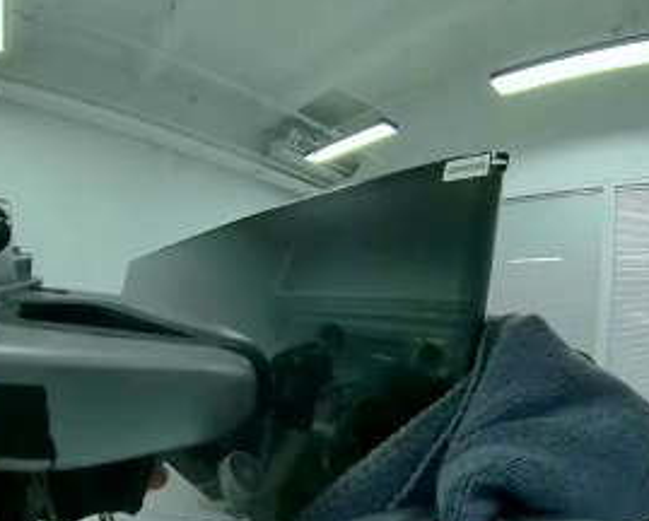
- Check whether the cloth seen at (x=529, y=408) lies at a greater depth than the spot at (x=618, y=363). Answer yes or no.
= No.
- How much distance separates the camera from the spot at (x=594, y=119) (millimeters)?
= 2309
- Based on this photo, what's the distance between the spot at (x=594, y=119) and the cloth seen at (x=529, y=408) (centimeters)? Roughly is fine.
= 321
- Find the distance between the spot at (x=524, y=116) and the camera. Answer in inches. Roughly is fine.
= 112
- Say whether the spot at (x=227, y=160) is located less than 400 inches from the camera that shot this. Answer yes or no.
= Yes.
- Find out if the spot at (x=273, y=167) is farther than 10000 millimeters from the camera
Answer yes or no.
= No.
